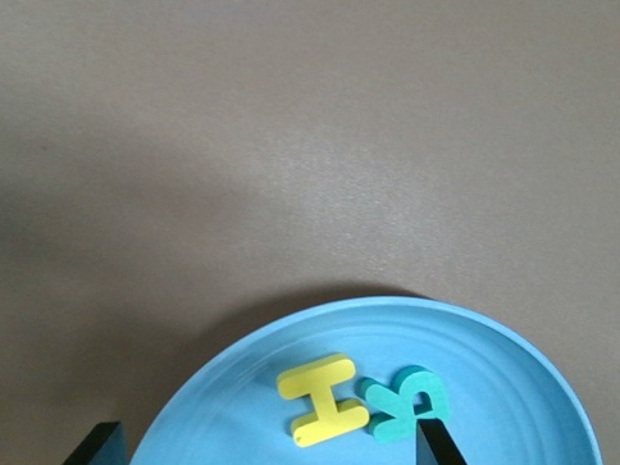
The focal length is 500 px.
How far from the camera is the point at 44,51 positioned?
17.6cm

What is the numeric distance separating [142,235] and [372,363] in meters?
0.103

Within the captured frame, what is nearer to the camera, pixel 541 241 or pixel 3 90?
pixel 3 90

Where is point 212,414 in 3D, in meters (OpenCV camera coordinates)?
(-0.037, 0.069, 0.185)

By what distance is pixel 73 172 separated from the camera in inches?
7.11

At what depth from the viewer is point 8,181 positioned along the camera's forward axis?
177 mm

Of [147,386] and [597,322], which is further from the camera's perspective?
[597,322]

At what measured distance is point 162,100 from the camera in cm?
18.4

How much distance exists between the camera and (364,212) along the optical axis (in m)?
0.200

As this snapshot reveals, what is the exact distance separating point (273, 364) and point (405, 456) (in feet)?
0.235

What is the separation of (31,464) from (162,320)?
74 mm

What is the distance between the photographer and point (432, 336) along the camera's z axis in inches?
7.78

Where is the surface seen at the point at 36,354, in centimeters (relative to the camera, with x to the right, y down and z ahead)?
(-10.3, 4.6, 18.2)

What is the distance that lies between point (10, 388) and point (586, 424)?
223mm

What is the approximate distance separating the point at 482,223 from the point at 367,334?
0.068 metres

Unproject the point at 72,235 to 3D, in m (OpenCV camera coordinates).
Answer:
(-0.088, 0.001, 0.182)

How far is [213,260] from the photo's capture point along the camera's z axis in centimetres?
19.1

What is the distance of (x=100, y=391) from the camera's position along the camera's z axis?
7.36 inches

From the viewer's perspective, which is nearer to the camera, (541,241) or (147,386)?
(147,386)

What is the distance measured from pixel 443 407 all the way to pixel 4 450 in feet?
0.565

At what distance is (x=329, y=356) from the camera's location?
0.640 ft
